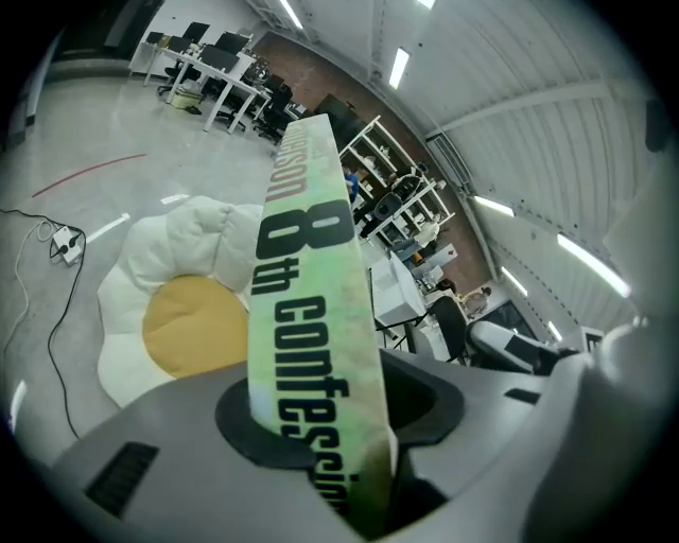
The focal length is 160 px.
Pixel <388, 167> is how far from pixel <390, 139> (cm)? Around 69.9 centimeters, point to point.
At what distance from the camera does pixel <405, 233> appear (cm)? About 441.7 centimeters.
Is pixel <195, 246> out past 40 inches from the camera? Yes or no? No.
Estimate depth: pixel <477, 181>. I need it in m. About 2.895 meters.
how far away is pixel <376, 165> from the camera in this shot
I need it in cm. About 367.5 centimeters.
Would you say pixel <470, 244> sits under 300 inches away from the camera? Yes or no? Yes.
